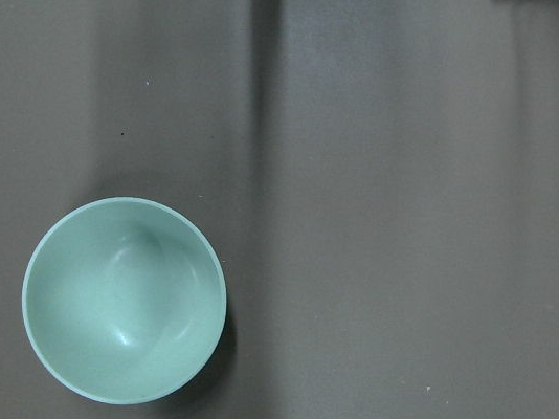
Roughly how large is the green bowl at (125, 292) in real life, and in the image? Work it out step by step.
Actual size ≈ 13.5 cm
Edges: (124, 198), (124, 403)
Size in pixels = 403 - 198 = 205 px
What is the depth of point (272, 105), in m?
0.372
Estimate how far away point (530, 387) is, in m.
0.367
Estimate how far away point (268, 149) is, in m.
0.372
